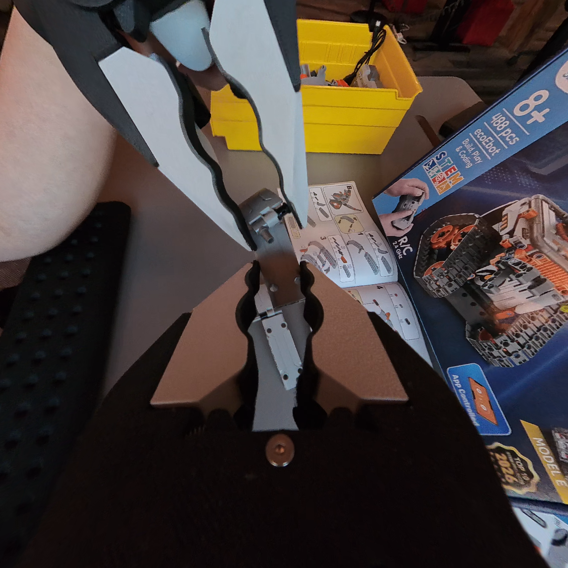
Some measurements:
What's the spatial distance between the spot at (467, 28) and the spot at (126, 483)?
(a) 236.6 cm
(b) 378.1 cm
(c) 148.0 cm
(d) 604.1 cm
b
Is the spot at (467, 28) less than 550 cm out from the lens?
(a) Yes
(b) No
a
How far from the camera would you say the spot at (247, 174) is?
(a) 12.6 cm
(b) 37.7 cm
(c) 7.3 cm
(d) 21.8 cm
b
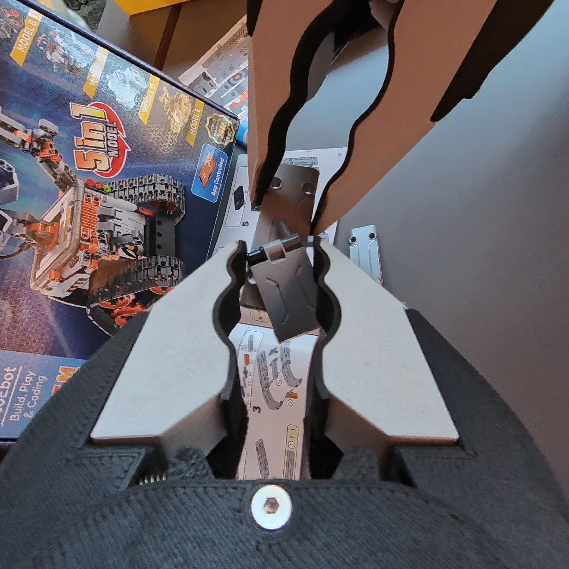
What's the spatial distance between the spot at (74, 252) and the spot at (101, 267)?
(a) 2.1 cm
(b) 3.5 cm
a
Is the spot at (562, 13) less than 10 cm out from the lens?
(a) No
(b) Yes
a
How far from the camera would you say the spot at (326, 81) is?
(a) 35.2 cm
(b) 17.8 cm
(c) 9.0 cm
a
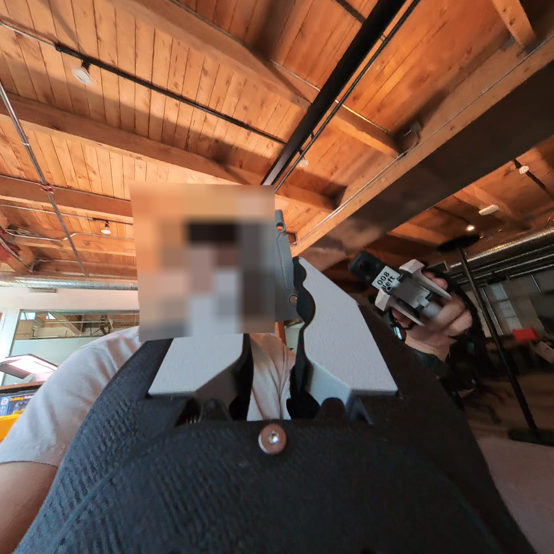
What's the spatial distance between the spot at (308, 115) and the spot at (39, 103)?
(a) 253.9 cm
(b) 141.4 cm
a
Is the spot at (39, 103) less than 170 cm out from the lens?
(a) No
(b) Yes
a
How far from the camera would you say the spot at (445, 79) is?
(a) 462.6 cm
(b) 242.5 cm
b
